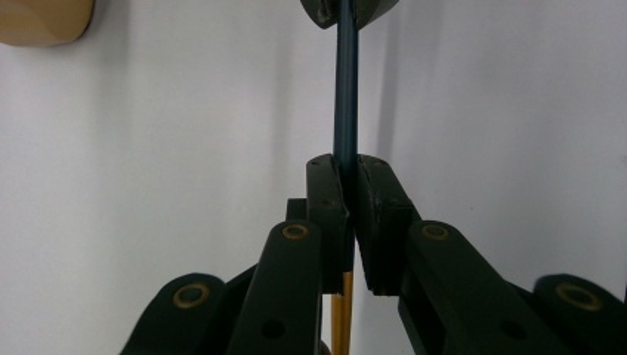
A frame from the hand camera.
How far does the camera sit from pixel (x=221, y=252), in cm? I'd estimate 17.1 cm.
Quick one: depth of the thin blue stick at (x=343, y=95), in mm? Somewhere near 88 mm.
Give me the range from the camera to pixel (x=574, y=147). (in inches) Close to 5.6 in.
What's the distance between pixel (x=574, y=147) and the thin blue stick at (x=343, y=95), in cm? It's about 12.2 cm.
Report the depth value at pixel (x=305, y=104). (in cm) Maybe 15.9 cm.
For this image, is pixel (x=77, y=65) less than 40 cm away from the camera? yes
